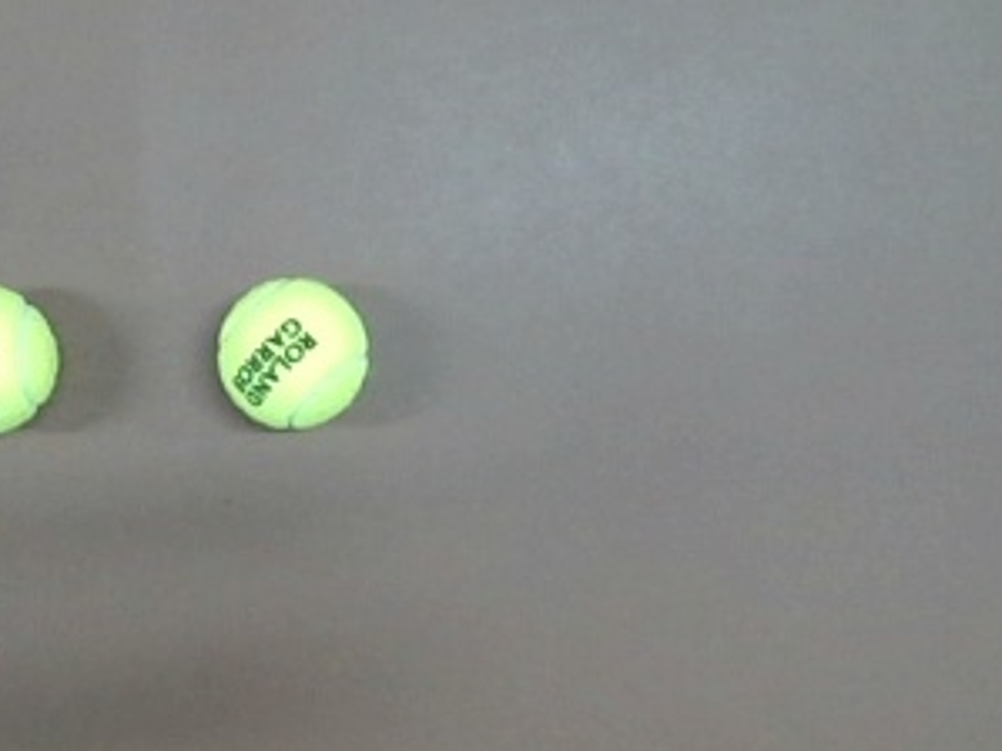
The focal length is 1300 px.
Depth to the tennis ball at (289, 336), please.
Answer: approx. 565 millimeters
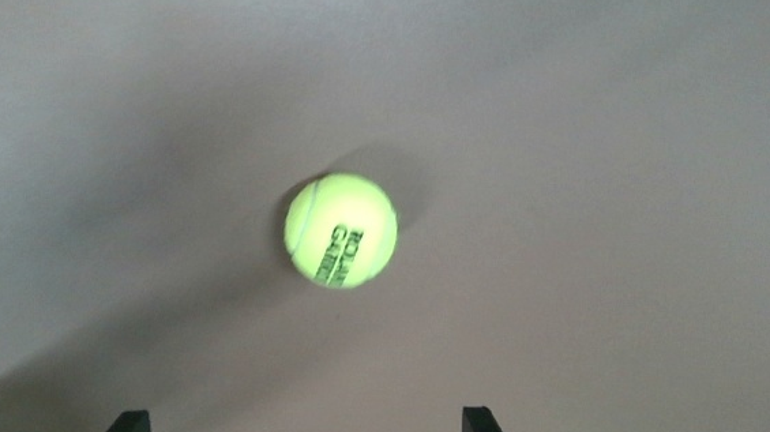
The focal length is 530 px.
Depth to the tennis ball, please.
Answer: approx. 298 millimeters
